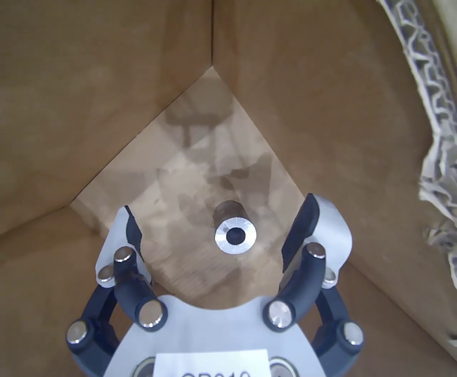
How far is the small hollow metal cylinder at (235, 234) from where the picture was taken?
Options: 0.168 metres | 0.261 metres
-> 0.168 metres
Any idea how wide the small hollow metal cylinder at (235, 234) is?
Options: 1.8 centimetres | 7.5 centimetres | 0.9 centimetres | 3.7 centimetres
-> 3.7 centimetres
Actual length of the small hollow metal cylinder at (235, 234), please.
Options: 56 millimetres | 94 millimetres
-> 56 millimetres
